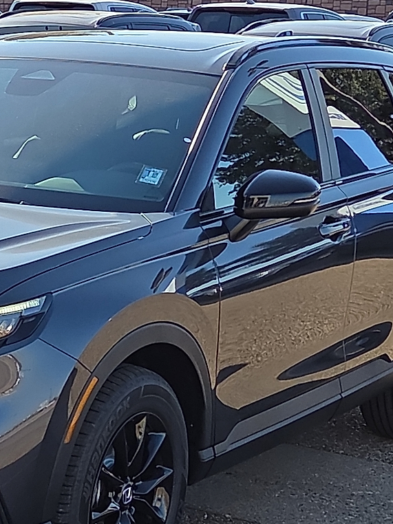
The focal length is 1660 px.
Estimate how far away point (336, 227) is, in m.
5.732
